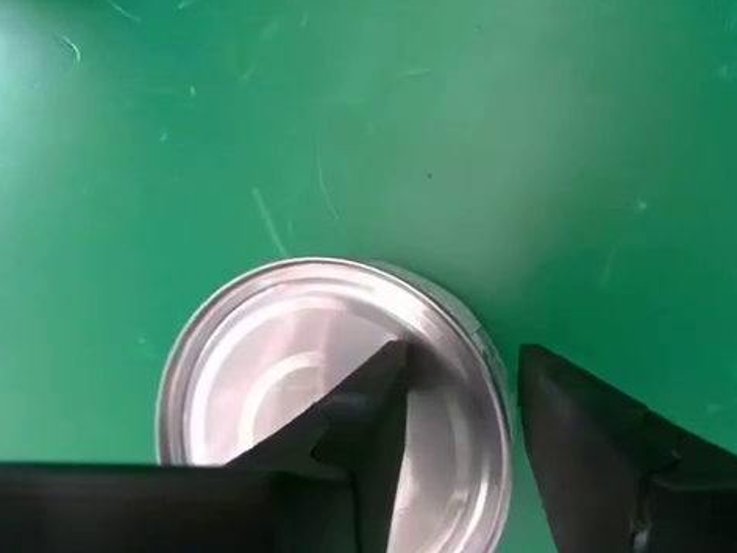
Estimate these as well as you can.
1. Estimate the camera's range to the spot at [284, 364]. In centimetres, please.
11.6cm
2. Would the spot at [367, 17] be farther from the viewpoint than the spot at [36, 180]? Reply YES or NO.
NO
3. What's the camera depth reading for the spot at [680, 439], in centimetres?
6.4cm
4. Find the depth of the spot at [566, 372]. In centimetres, please.
8.7cm
5. please estimate depth for the spot at [27, 216]
In centimetres, please.
17.7cm
6. Depth estimate for the spot at [127, 456], please. In centimetres, please.
16.9cm
